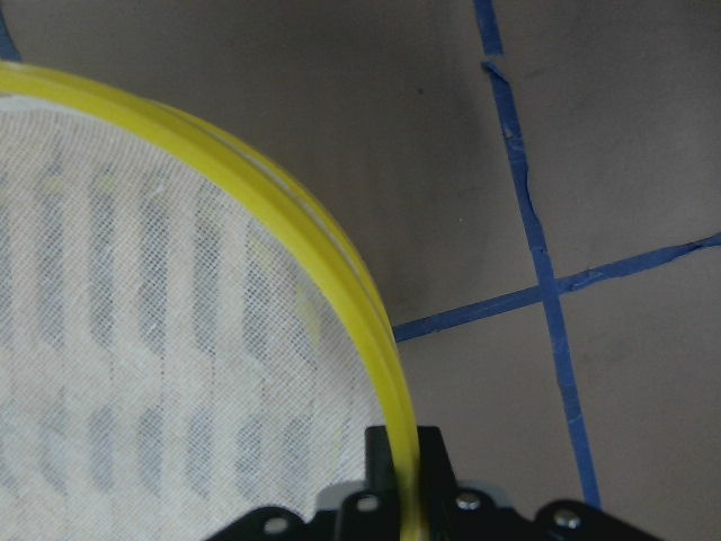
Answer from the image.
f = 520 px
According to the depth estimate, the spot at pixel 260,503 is 174 millimetres from the camera.
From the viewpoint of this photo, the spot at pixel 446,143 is 288 millimetres away.
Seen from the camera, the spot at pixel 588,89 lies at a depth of 286 millimetres.
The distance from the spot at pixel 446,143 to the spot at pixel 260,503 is 202 millimetres.
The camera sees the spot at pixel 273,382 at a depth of 163 millimetres.
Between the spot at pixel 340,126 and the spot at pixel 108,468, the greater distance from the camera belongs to the spot at pixel 340,126.
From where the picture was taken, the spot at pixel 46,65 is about 268 millimetres away.
